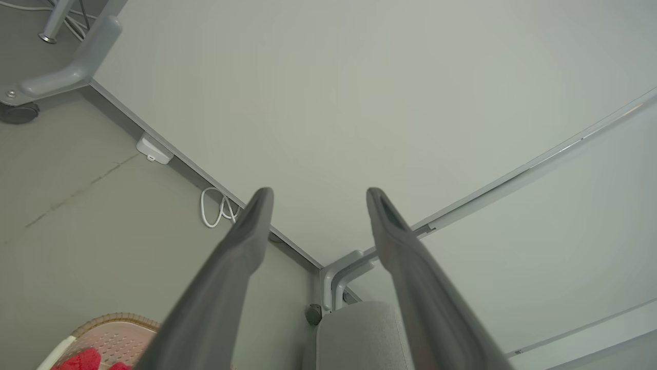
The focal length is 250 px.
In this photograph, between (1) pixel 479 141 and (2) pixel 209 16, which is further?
(1) pixel 479 141

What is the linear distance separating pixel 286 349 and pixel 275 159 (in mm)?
552

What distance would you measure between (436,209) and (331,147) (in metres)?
0.418

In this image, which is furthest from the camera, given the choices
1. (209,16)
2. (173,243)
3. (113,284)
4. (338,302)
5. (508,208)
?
(338,302)

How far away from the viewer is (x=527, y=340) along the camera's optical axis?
50.30 inches

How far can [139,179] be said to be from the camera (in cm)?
64.8

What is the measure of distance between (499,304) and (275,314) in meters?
1.003

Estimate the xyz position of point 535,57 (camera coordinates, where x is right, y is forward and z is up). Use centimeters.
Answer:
(50.5, 59.4, 29.5)

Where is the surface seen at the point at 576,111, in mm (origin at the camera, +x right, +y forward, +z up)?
(678, 661, 183)

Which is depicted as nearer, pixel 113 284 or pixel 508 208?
pixel 113 284

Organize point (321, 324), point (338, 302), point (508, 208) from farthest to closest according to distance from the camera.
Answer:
point (338, 302), point (508, 208), point (321, 324)

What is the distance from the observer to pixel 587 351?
115.9 centimetres

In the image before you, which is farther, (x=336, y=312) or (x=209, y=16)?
(x=336, y=312)

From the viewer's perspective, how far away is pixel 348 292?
1.065 m

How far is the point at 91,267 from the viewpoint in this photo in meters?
0.461

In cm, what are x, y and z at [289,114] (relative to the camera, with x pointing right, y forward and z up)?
(-10.5, 66.4, 16.8)

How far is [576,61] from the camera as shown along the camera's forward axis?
59.6 centimetres

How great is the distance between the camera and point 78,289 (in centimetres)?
42.7

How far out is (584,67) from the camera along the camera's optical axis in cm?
60.2

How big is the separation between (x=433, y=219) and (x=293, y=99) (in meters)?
0.603

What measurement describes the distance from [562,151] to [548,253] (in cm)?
45.7

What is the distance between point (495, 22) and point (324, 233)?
755 mm

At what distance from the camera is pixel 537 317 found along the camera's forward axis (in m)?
1.160
